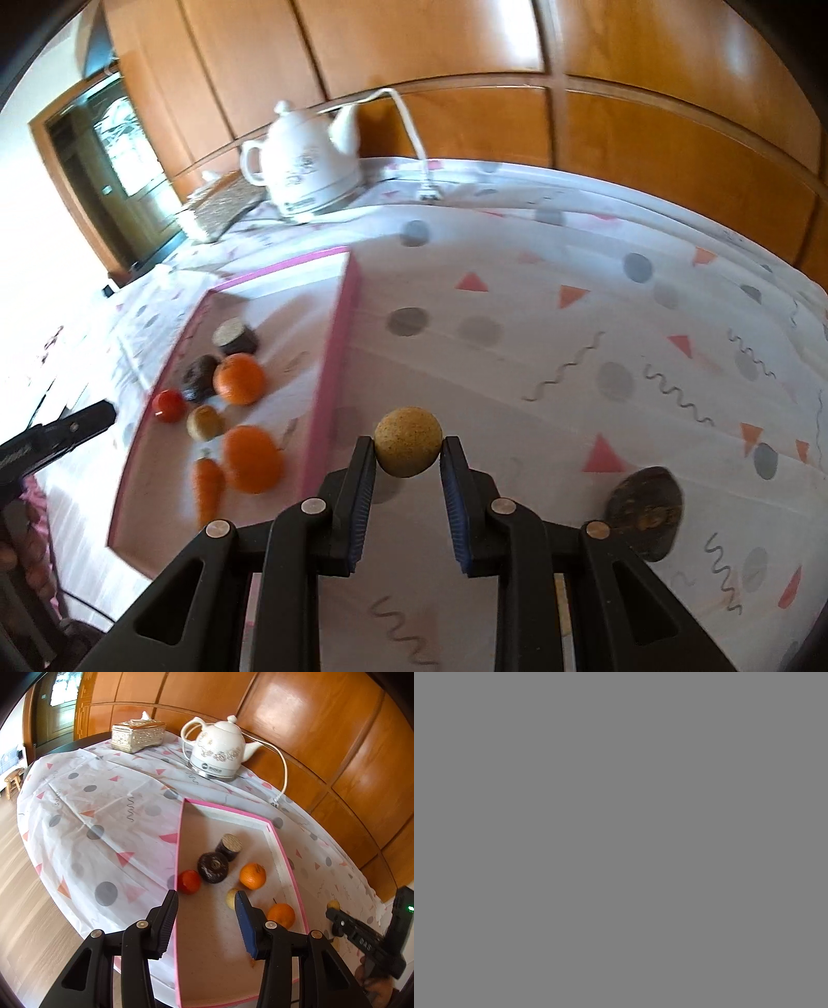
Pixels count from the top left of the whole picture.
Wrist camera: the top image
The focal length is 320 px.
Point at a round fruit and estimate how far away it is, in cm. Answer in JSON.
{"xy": [408, 441], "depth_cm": 10.9}
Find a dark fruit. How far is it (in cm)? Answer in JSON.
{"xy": [645, 511], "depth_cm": 10.6}
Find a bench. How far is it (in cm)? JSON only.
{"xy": [569, 336], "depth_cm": 20.5}
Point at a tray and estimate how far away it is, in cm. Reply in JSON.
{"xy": [331, 361], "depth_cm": 20.3}
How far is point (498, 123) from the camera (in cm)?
31.7
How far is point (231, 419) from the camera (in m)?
0.216
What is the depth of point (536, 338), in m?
0.209
